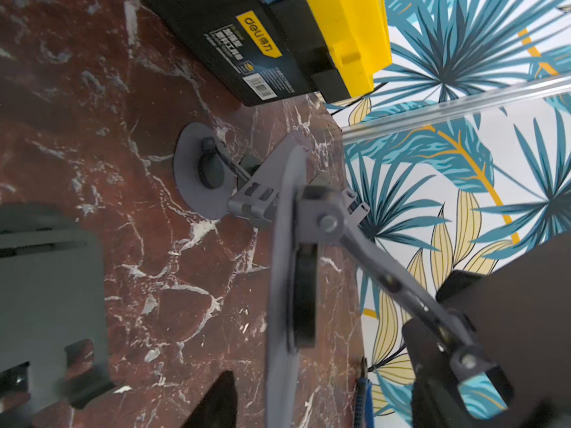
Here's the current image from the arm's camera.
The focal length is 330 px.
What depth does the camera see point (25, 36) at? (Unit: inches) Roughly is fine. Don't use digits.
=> Eight inches
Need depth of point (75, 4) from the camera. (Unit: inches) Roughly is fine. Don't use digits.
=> Nine inches
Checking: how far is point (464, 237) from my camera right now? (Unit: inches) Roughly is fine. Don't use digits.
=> Twenty-nine inches
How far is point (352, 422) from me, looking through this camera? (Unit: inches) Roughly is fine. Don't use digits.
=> Twenty-five inches
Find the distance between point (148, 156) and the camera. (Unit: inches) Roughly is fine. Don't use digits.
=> Eleven inches
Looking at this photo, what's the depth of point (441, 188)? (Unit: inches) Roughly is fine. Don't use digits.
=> Thirty-one inches
